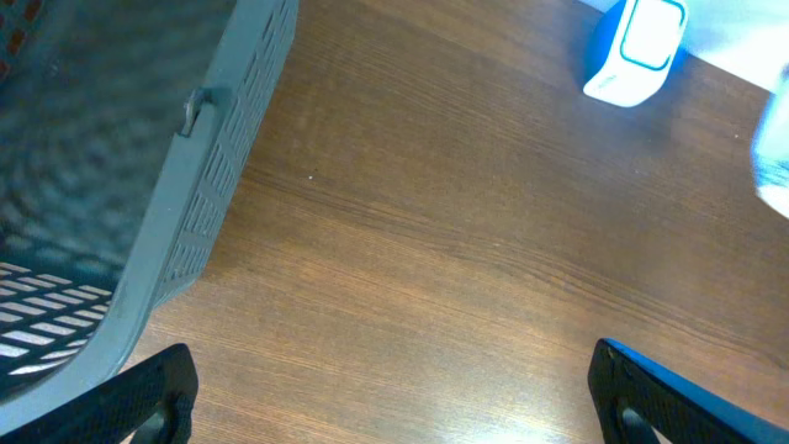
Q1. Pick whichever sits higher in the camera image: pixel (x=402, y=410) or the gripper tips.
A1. the gripper tips

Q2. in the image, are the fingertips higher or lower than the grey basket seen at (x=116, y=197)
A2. lower

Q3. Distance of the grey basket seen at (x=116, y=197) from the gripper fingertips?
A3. around 44.8 centimetres

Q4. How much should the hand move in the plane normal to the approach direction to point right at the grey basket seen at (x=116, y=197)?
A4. left 29.9 centimetres, then down 9.0 centimetres

